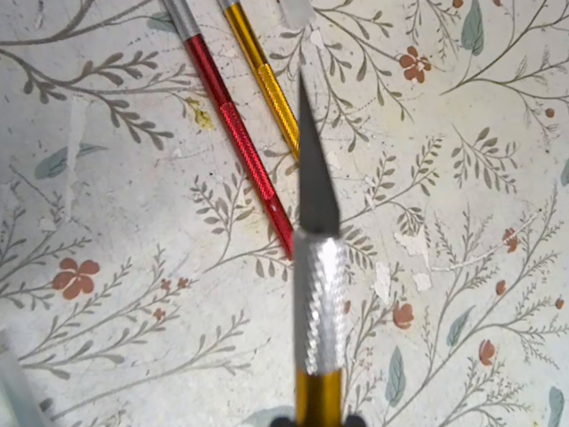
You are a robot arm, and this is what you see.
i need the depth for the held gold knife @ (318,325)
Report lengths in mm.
83
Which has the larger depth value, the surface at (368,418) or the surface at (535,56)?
surface at (535,56)
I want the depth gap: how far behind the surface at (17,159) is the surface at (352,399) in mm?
55
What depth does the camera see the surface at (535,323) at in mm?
290
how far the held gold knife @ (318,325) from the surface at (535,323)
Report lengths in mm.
250
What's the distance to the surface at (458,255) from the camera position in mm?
267
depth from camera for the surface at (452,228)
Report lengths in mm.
266
